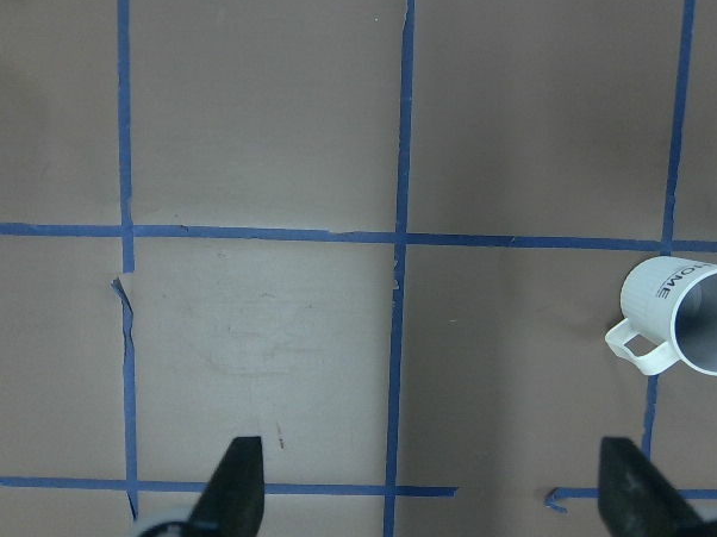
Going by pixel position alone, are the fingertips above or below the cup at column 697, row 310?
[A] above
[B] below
[B] below

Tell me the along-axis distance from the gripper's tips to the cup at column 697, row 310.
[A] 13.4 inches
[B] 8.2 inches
[A] 13.4 inches

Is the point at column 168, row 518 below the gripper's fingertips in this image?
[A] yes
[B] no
[A] yes

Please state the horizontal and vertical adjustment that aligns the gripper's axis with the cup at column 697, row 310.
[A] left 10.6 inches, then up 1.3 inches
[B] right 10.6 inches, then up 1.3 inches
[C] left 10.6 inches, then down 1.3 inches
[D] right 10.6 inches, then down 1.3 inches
[D] right 10.6 inches, then down 1.3 inches

